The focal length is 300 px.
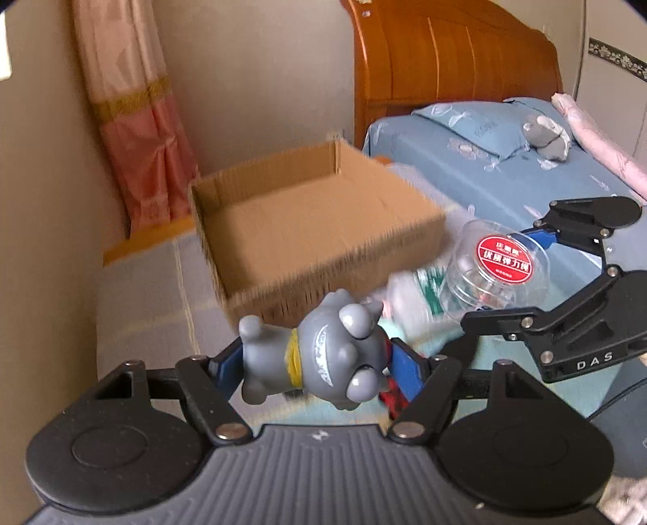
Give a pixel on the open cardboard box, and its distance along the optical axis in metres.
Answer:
(307, 226), 0.399 metres

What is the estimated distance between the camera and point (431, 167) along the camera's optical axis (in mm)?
836

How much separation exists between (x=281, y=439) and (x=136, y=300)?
0.36m

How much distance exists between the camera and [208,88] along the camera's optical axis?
2.925ft

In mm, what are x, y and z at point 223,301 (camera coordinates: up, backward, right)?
(-24, -237, -79)

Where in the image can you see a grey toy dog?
(323, 355)

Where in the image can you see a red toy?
[390,397]

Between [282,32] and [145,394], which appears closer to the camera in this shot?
[145,394]

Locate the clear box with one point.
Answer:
(501, 262)

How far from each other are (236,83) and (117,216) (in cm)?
64.9

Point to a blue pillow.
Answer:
(473, 125)

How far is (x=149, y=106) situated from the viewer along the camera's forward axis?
58.6cm

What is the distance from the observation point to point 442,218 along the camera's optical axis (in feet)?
1.01

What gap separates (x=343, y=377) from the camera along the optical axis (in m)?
0.12

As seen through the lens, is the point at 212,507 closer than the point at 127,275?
Yes

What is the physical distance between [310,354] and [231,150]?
116.3cm

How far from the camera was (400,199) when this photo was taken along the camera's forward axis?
14.76 inches

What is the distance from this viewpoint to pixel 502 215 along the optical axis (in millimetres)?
651

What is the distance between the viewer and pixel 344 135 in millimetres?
1272

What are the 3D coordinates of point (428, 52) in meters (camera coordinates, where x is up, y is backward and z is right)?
(0.910, -0.944, 0.444)

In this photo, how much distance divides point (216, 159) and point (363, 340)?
1.16 m

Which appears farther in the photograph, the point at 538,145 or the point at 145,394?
the point at 538,145

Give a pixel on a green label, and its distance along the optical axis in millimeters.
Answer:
[431,290], 279 millimeters
